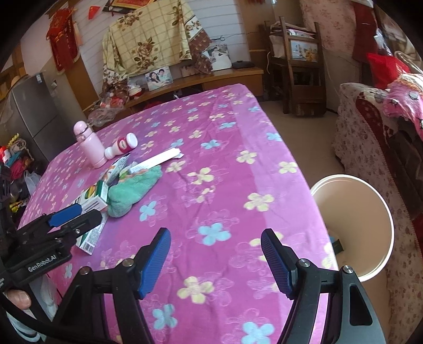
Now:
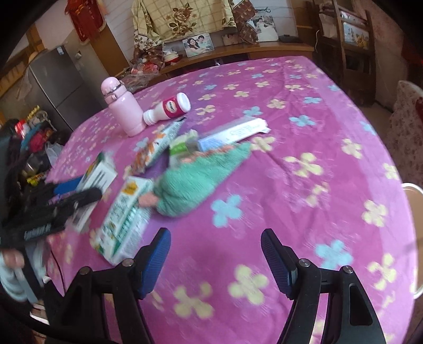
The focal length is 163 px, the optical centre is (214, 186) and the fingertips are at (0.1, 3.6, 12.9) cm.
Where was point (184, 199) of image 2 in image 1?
[119, 202]
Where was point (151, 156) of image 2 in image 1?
[106, 181]
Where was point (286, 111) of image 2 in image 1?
[200, 139]
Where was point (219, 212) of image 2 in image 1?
[143, 212]
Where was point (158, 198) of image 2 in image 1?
[108, 205]
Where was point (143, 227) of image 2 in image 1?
[101, 227]
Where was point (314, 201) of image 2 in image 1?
[202, 199]
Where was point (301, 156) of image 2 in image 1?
[200, 171]
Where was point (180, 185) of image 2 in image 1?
[117, 194]
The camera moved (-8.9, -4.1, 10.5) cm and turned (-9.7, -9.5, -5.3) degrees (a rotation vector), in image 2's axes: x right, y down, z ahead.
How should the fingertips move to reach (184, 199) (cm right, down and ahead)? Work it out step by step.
Same point in image 1: (119, 202)
Lens distortion: too large to triangulate
Depth ≈ 16.4 cm
Right of the camera = (x − centre x) × depth ÷ focal length = (184 − 214) × 16.4 ÷ 163 = -3.0 cm
Down from the camera = (y − centre y) × depth ÷ focal length = (199 − 186) × 16.4 ÷ 163 = 1.3 cm
From the fingertips = (right, down, depth) − fingertips = (-3.0, 1.3, 16.4) − (0.1, 3.6, 12.9) = (-3.1, -2.3, 3.5) cm
Between the fingers? no
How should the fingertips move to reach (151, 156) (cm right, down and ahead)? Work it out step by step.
Same point in image 1: (106, 181)
Lens distortion: too large to triangulate
Depth ≈ 21.8 cm
Right of the camera ≈ -9.0 cm
Down from the camera ≈ -4.3 cm
From the fingertips = (right, down, depth) − fingertips = (-9.0, -4.3, 21.8) − (0.1, 3.6, 12.9) = (-9.1, -7.9, 8.9) cm
Between the fingers? no
